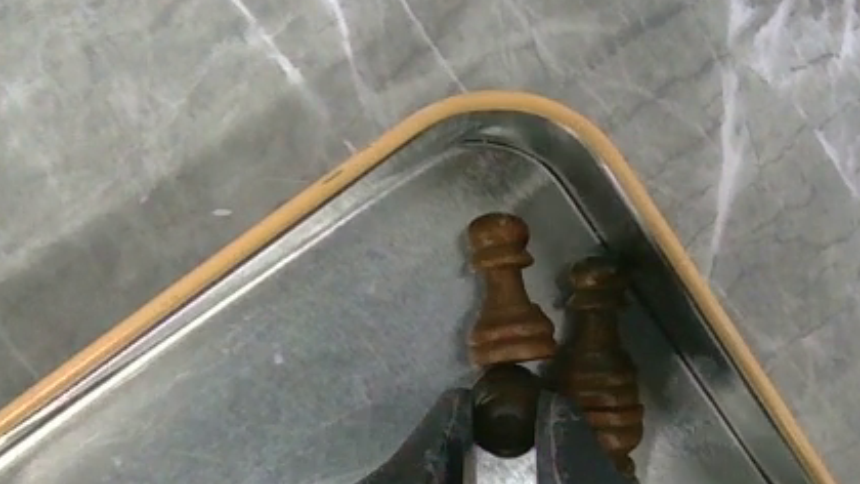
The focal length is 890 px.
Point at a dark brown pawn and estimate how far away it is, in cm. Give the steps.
Pixel: (514, 331)
Edges: (510, 215), (513, 361)
Size in pixels = √((513 − 510)² + (361 − 215)²) = 146 px
Actual size ≈ 2.8 cm
Distance from the camera = focal length × actual size ÷ size in pixels = 890 × 2.8 ÷ 146 = 17.1 cm
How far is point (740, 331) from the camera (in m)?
0.183
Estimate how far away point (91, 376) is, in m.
0.166
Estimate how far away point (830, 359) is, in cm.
18.6
